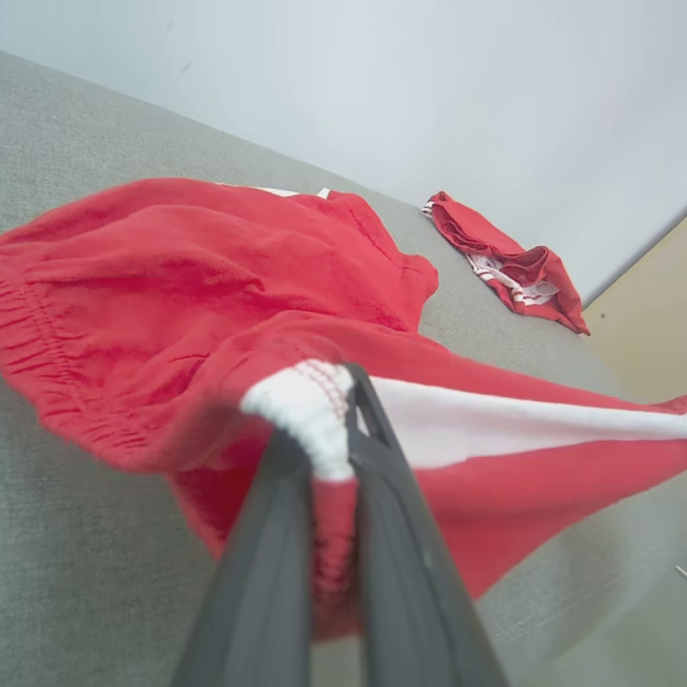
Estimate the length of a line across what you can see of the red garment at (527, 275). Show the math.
Real span ≈ 23.7 cm
Opposite edges: (458, 202), (580, 332)
Span in pixels = √((580 − 458)² + (332 − 202)²) = 178 px
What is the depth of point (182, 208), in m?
0.235
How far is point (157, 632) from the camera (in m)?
0.148
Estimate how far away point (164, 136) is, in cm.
35.0
